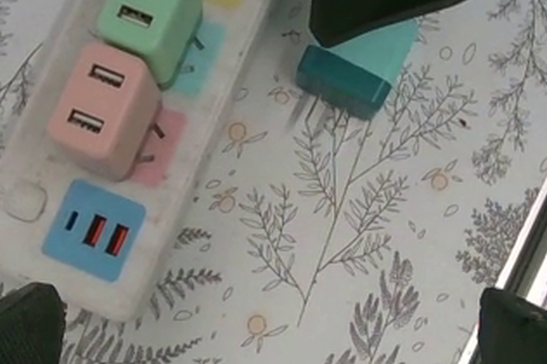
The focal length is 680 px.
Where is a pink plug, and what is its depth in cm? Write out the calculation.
Position in the image: (101, 108)
Edges: (82, 165), (132, 54)
Size in the image = √((132 - 82)² + (165 - 54)²) = 122 px
Real size ≈ 4.3 cm
Distance = focal length · real size / size in the image = 680 · 4.3 / 122 = 24.0 cm
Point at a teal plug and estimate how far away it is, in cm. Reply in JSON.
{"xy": [357, 73], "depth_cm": 29.5}
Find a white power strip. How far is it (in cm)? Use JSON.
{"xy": [89, 257], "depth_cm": 27.8}
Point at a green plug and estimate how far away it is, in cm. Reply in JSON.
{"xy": [148, 7], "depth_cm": 24.4}
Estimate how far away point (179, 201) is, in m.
0.282
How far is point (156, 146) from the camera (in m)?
0.284
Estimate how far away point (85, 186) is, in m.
0.281
